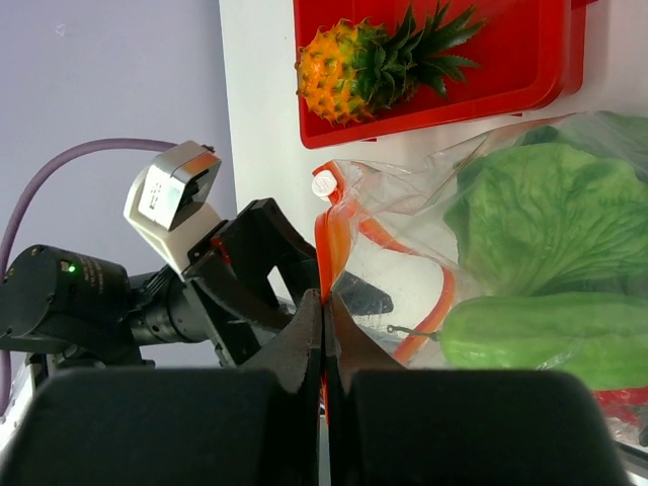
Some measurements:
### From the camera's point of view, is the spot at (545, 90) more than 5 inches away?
Yes

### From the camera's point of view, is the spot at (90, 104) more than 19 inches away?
Yes

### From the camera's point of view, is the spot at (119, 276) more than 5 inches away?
Yes

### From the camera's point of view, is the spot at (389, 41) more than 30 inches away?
No

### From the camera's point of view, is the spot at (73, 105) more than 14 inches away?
Yes

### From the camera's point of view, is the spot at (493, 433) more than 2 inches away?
No

